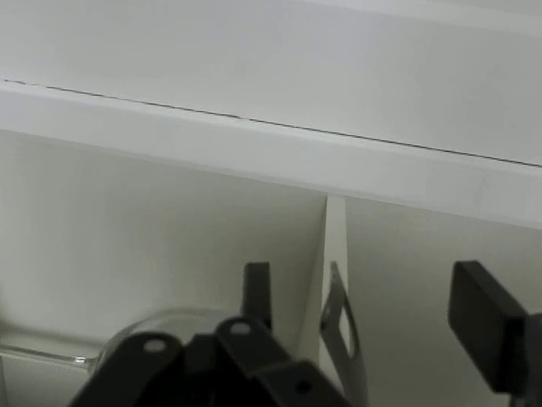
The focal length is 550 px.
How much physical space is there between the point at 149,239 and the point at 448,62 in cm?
29.6

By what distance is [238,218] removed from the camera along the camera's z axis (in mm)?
370

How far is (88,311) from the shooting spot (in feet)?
1.357

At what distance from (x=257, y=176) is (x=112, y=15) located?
24.7 cm

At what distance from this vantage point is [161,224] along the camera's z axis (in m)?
0.376

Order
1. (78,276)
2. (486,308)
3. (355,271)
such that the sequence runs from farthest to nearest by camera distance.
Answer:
(78,276) > (355,271) > (486,308)

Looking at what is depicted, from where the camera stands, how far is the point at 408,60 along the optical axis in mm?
485

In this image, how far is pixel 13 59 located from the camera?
0.532 meters

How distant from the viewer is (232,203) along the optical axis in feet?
1.197

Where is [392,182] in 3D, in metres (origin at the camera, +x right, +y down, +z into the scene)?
(0.117, -0.020, 0.532)

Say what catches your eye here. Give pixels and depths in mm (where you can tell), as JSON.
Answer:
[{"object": "spatula", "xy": [332, 331]}, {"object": "top shelf", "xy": [336, 233], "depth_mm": 307}]

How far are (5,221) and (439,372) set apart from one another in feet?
1.098

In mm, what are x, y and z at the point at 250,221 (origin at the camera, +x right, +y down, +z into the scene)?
(-14, 12, 369)

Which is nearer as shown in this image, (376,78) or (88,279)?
(88,279)

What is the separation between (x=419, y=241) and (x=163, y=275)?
181 mm

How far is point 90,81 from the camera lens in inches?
20.91

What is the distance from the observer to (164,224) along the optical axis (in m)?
0.376

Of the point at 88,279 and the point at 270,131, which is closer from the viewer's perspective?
the point at 88,279
